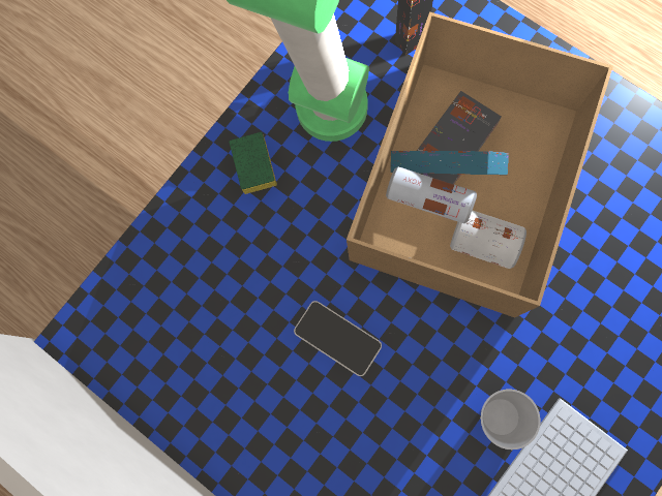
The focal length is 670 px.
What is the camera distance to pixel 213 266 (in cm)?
118.6

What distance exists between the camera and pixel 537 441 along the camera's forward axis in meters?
1.080

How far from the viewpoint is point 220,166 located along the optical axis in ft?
4.014

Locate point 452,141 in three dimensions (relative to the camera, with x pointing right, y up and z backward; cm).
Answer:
(21.3, 18.7, -116.7)

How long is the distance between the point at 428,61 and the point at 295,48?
0.433 metres

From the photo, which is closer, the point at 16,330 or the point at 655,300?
the point at 655,300

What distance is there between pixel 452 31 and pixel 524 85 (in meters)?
0.179

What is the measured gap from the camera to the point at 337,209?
1195mm

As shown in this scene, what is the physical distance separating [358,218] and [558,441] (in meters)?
0.487

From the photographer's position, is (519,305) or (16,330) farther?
(16,330)

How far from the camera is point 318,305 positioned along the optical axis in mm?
1153

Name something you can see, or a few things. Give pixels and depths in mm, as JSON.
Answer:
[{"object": "sponge", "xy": [252, 162], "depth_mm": 1185}, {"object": "can", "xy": [431, 194], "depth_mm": 1023}, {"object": "cup", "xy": [510, 419], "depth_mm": 1102}]

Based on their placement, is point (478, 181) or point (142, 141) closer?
point (478, 181)

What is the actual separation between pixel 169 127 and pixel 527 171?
1.180 meters

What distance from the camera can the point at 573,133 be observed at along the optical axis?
3.786ft

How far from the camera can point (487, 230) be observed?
1.094 metres

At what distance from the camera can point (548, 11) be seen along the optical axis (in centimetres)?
200.2

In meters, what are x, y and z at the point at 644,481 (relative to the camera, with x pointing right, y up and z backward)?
(0.506, -0.376, -1.075)
